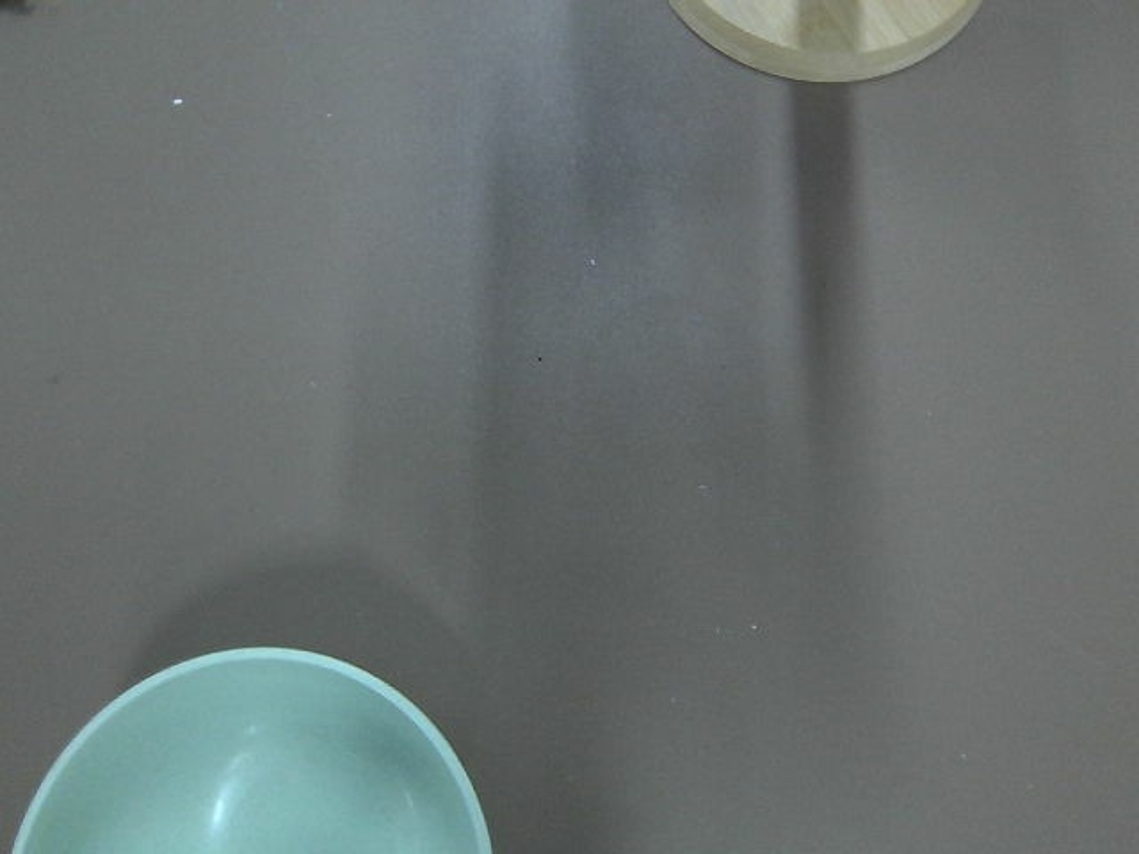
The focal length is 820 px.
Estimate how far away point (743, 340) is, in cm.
31.5
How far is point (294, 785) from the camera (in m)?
0.28
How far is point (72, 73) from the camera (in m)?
0.34
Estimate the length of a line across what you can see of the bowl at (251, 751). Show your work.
True size ≈ 11.1 cm
Opposite edges: (63, 751), (452, 751)
Size in pixels = 452 - 63 = 389 px
